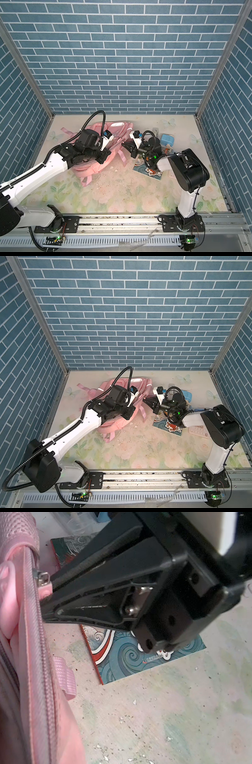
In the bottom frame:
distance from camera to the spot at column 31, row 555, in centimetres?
10.7cm
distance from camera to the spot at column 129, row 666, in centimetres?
32.5cm
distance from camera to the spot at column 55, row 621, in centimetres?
14.0cm
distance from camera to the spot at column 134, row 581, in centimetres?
13.3cm
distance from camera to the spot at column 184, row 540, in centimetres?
14.5cm
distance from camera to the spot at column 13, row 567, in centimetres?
10.0cm
